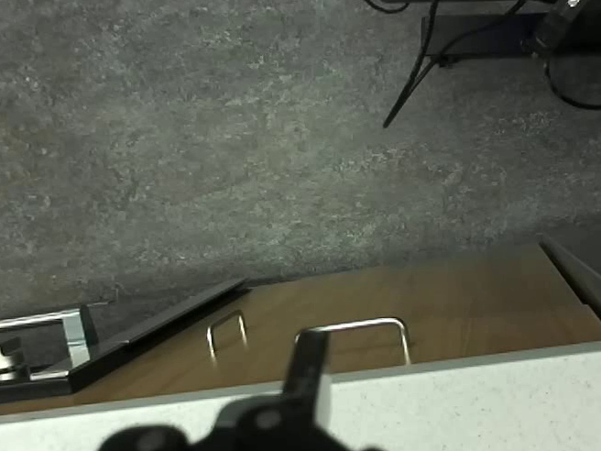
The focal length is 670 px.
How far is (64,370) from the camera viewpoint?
795mm

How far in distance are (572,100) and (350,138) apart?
1.486 ft

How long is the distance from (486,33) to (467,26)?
0.131 feet

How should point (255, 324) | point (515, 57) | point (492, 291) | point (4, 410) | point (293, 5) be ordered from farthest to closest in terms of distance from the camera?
point (293, 5), point (515, 57), point (255, 324), point (492, 291), point (4, 410)

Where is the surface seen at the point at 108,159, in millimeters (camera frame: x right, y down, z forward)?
(-428, -147, 1590)

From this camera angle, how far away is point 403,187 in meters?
1.403

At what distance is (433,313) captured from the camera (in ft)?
2.466

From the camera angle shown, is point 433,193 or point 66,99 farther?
point 66,99

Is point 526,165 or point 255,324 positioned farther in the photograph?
point 526,165

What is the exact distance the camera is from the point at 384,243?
1.430 m

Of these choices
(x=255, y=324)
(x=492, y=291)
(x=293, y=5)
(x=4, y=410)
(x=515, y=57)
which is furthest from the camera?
(x=293, y=5)

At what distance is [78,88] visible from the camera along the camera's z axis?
1.584m

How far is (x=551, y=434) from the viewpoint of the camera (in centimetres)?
47.7

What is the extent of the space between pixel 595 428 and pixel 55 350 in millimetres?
729

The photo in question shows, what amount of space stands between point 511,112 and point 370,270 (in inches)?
16.75

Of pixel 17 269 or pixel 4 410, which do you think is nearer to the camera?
pixel 4 410

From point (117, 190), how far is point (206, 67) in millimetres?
351

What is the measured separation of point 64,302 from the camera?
5.535 feet

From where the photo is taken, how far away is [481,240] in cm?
136.9

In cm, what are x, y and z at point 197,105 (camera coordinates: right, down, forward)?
(-21.9, -25.7, 151.0)

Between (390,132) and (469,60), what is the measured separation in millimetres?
213

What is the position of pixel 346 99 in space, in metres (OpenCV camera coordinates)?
(0.099, -0.262, 1.417)

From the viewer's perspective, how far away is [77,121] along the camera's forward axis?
159.8cm
